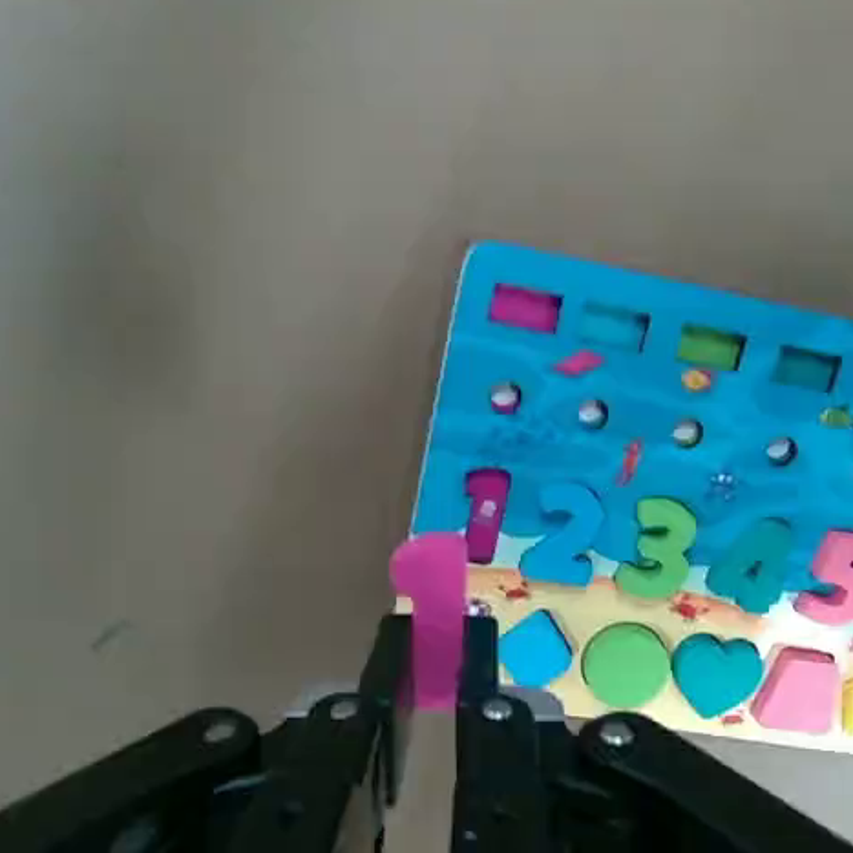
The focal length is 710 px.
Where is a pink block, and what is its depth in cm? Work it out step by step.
Position in the image: (795, 698)
Edges: (764, 684), (838, 696)
Apparent size = √((838 − 764)² + (696 − 684)²) = 75 px
True size ≈ 3.2 cm
Distance from the camera = focal length × true size / apparent size = 710 × 3.2 / 75 = 30.3 cm
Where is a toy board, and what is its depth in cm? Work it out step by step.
Position in the image: (751, 519)
Edges: (720, 734), (801, 310)
Apparent size = √((801 − 720)² + (734 − 310)²) = 432 px
True size ≈ 17.1 cm
Distance from the camera = focal length × true size / apparent size = 710 × 17.1 / 432 = 28.1 cm
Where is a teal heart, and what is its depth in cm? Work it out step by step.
Position in the image: (715, 671)
Edges: (680, 687), (755, 650)
Apparent size = √((755 − 680)² + (687 − 650)²) = 84 px
True size ≈ 3.3 cm
Distance from the camera = focal length × true size / apparent size = 710 × 3.3 / 84 = 27.9 cm
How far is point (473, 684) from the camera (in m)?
0.119
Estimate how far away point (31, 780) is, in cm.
27.6
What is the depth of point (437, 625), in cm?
14.3
